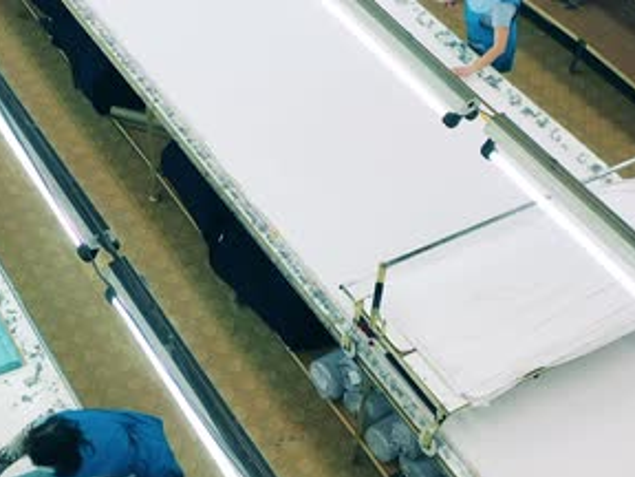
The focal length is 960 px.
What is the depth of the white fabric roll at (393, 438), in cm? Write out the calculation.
Edge pixels: (370, 450), (411, 429)
Real size: about 20.2 cm
Size in the image = sqrt((411 - 370)^2 + (450 - 429)^2) = 46 px
Depth = focal length * real size / size in the image = 960 * 20.2 / 46 = 421.6 cm
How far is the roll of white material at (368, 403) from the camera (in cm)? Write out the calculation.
Edge pixels: (348, 414), (384, 394)
Real size: about 18.4 cm
Size in the image = sqrt((384 - 348)^2 + (414 - 394)^2) = 41 px
Depth = focal length * real size / size in the image = 960 * 18.4 / 41 = 430.8 cm
